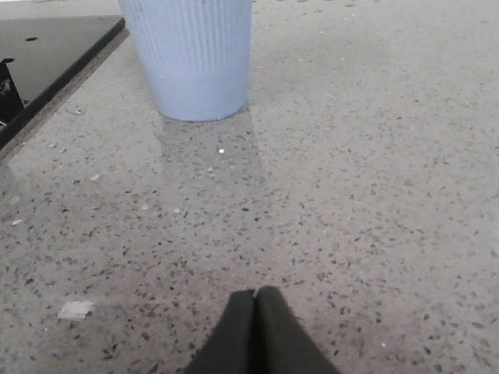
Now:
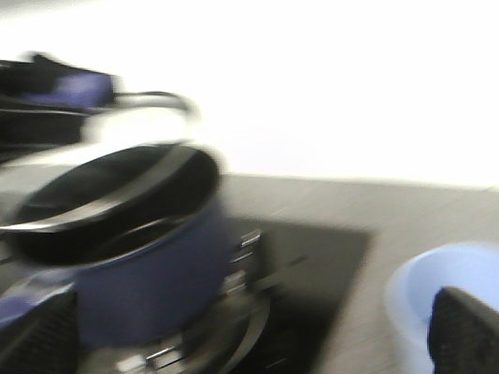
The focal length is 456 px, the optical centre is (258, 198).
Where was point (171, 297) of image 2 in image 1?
out of view
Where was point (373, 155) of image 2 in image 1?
out of view
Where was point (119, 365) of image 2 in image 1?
out of view
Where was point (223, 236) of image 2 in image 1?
out of view
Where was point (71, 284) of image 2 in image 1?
out of view
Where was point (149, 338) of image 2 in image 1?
out of view
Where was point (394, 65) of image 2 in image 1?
out of view
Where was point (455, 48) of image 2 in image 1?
out of view
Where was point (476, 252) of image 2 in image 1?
out of view
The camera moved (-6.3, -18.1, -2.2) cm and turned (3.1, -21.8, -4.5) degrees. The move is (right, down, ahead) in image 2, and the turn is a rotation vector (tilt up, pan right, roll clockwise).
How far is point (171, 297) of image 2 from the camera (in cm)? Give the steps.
In image 1: out of view, so can't triangulate
Depth by eye ≈ 31.5 cm
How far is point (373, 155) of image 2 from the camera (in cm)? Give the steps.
In image 1: out of view, so can't triangulate
Depth by eye ≈ 56.3 cm
